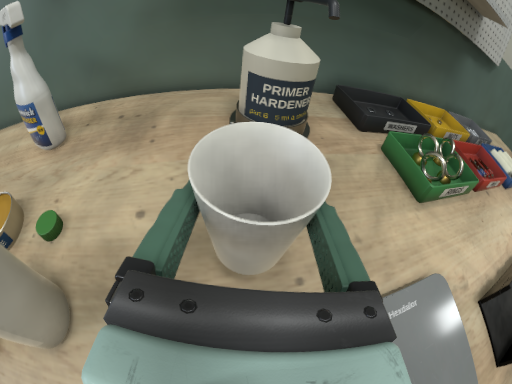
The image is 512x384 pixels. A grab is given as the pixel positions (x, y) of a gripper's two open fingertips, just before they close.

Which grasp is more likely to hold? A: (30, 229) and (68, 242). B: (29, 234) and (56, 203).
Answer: A

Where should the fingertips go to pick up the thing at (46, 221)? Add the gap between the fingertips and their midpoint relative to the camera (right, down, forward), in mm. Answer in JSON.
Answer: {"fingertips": [[38, 245], [65, 211]], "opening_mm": 58, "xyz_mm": [-244, 43, 191]}

